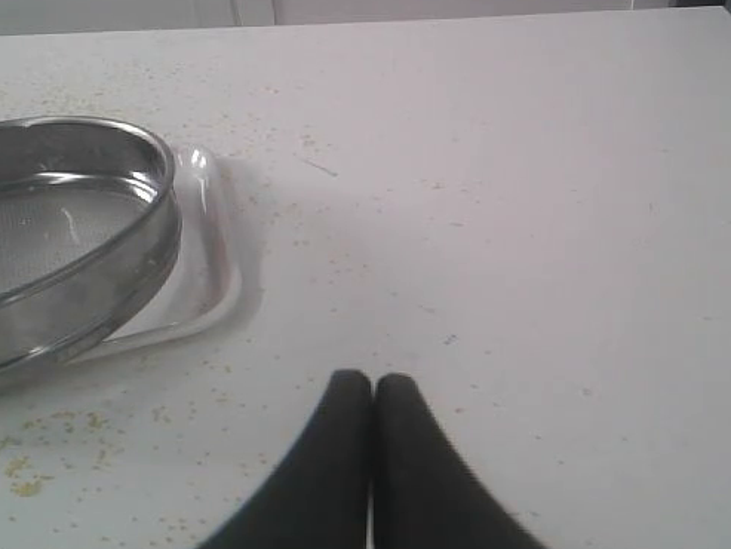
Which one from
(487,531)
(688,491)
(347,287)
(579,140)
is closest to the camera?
(487,531)

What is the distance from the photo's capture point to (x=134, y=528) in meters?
0.295

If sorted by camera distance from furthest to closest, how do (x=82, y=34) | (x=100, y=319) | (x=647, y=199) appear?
1. (x=82, y=34)
2. (x=647, y=199)
3. (x=100, y=319)

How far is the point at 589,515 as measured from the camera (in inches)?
11.17

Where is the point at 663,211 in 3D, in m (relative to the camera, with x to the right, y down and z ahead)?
(0.173, -0.037, 0.425)

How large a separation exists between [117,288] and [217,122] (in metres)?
0.233

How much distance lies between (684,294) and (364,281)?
16.4 cm

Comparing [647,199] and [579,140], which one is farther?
[579,140]

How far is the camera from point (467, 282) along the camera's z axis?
0.389 meters

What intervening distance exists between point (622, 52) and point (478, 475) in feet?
1.393

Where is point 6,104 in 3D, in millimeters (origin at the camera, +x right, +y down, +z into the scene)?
(-294, -140, 600)

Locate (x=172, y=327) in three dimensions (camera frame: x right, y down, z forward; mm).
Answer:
(-96, 26, 367)

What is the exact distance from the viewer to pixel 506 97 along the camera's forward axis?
1.794ft

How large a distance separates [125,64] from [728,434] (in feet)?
1.833

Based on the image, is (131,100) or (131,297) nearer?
(131,297)

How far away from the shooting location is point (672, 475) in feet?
0.965

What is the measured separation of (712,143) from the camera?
18.75 inches

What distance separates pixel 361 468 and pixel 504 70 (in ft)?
1.761

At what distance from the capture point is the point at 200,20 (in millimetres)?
1027

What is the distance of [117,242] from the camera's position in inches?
13.42

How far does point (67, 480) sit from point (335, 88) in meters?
0.368

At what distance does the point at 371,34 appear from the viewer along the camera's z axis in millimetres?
659

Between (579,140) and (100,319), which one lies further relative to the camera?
(579,140)
